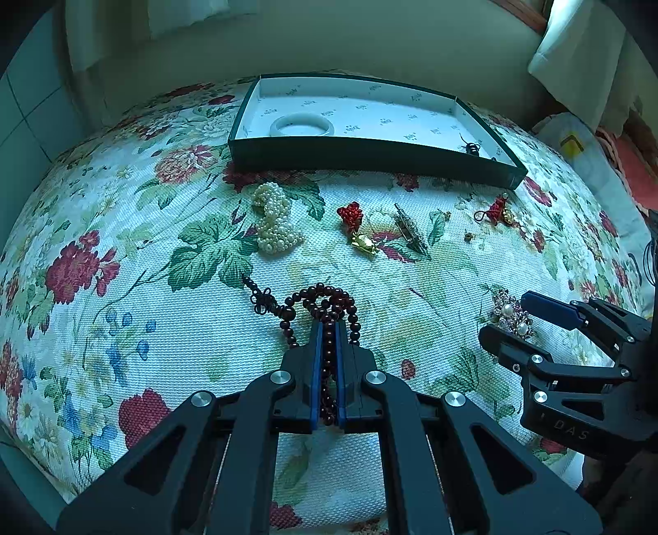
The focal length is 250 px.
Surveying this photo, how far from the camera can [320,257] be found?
0.169 m

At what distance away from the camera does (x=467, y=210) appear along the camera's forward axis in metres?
0.213

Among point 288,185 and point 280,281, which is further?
point 288,185

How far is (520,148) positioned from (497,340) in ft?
1.428

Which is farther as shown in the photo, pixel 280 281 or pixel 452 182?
pixel 452 182

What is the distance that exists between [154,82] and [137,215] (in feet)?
1.662

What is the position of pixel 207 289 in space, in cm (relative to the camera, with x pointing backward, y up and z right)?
(-14.8, -1.5, -7.7)

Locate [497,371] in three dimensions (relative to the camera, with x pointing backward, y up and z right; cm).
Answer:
(-13.5, -7.2, 11.5)

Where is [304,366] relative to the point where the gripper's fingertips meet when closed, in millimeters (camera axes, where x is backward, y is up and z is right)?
(44, -1, -8)

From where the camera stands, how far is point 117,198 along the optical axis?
18.4 centimetres

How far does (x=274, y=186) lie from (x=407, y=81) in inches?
23.00

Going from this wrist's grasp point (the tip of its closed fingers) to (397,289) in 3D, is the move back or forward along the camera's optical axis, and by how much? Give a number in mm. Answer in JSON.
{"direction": "forward", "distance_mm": 31}

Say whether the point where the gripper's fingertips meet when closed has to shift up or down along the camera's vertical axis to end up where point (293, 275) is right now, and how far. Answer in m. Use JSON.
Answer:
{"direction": "up", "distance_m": 0.029}

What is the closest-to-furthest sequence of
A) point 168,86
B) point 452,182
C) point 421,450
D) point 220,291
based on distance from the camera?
point 421,450, point 220,291, point 452,182, point 168,86

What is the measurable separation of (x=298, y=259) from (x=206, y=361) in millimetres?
87

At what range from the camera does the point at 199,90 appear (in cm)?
38.0

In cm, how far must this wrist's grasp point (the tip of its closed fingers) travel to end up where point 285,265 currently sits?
5.5

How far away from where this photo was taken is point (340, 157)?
0.207 metres

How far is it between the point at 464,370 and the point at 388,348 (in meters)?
0.055

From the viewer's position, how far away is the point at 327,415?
101 mm

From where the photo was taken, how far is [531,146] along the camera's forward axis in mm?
373

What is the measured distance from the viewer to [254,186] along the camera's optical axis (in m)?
0.200

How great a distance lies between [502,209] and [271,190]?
22.5 centimetres

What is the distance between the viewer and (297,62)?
44.2 centimetres

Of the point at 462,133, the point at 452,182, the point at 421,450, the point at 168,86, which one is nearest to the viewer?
the point at 421,450

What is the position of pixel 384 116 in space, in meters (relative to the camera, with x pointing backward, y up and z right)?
(-0.297, 0.204, 0.076)
